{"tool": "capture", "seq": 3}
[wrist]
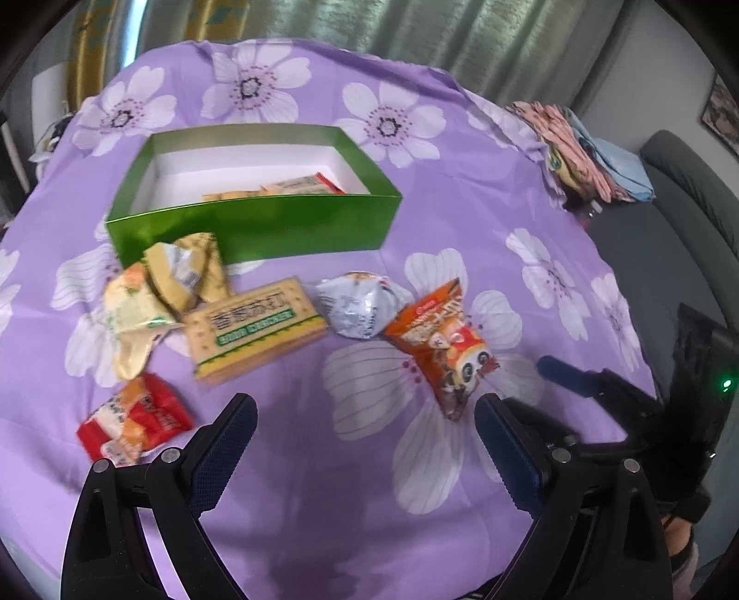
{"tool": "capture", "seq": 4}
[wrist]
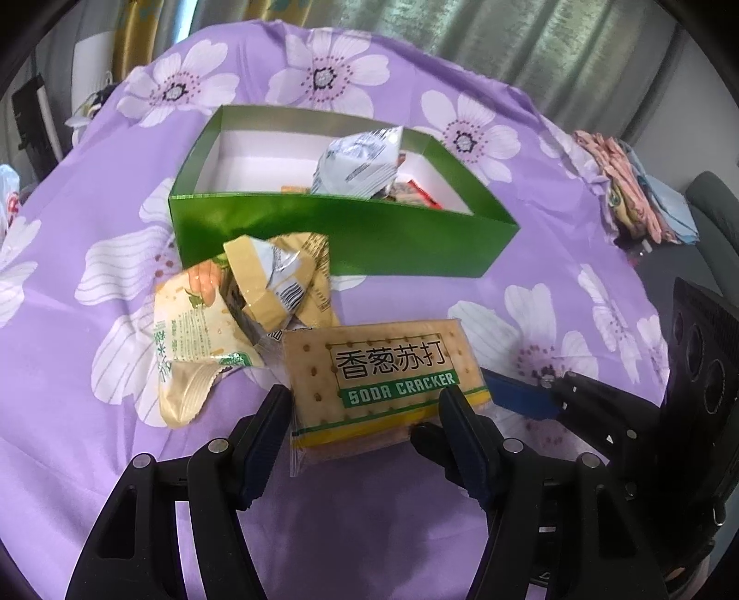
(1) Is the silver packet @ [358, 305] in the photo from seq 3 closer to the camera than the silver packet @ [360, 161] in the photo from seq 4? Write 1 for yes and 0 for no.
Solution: 0
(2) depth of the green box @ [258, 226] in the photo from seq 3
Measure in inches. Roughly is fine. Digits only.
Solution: 9
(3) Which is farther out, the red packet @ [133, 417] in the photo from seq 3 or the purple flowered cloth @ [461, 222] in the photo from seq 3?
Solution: purple flowered cloth
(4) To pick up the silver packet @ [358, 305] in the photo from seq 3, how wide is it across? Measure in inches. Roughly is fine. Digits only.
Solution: 2
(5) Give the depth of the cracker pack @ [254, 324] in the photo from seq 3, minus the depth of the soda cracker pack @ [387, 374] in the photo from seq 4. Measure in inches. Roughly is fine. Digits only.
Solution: 3
